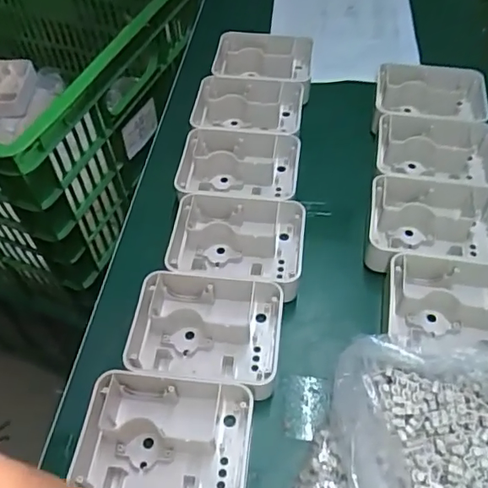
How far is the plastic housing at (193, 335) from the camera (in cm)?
45.9
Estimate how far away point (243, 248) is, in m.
0.496
